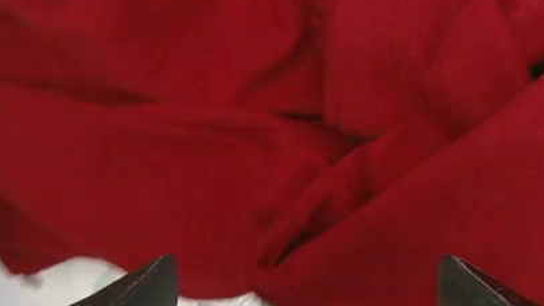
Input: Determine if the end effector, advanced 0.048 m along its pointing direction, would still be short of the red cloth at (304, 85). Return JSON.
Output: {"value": true}
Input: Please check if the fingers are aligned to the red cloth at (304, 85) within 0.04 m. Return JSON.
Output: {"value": true}
